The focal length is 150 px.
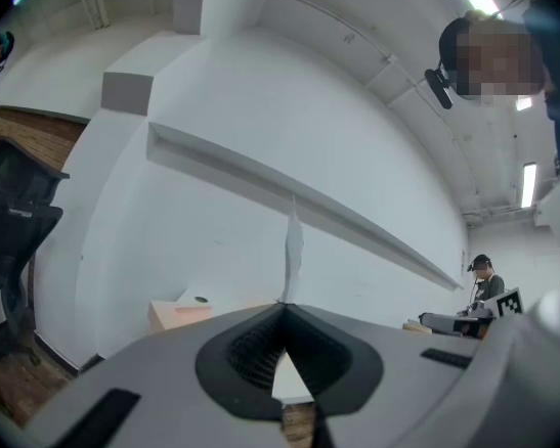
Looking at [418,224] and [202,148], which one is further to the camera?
[418,224]

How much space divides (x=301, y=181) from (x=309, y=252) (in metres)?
0.440

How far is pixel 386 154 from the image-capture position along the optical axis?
1170 mm

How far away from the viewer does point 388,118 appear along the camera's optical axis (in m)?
1.336

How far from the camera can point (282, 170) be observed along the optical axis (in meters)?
0.784

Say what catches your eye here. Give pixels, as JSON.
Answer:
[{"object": "sheet", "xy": [293, 245]}]

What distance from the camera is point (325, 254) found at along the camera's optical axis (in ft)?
3.275

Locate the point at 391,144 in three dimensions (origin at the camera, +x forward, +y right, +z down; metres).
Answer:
(1.244, 1.097, -0.797)

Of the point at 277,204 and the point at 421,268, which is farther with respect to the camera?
the point at 421,268

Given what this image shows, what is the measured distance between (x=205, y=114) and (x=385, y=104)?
1.964 metres

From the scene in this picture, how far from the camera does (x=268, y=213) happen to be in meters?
0.902

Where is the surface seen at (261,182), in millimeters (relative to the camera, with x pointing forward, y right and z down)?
(912, -111, -250)

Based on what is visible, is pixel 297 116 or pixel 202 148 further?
pixel 297 116

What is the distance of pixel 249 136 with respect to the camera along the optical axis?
744mm

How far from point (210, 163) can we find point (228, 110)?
31.0 cm

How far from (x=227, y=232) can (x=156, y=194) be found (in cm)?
45.0

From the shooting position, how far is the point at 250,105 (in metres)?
0.771

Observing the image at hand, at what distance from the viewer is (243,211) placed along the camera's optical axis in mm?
852
